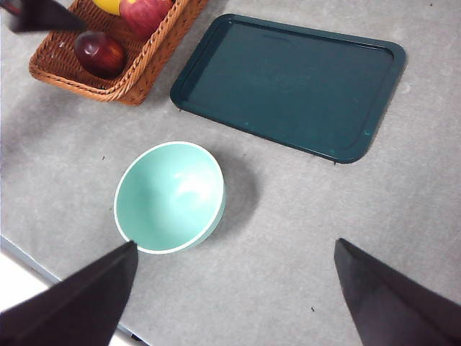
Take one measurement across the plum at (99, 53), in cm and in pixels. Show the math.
Real span ≈ 5.9 cm
Opposite edges: (86, 71), (112, 37)
Apparent span = √((112 − 86)² + (71 − 37)²) = 43 px
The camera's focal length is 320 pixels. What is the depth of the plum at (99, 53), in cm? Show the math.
Distance from the camera = focal length × real span ÷ apparent span = 320 × 5.9 ÷ 43 = 43.9 cm
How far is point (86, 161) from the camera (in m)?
0.448
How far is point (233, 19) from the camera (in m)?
0.471
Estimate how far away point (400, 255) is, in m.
0.303
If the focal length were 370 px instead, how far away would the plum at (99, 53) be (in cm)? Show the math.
Distance from the camera = focal length × real span ÷ apparent span = 370 × 5.9 ÷ 43 = 50.8 cm
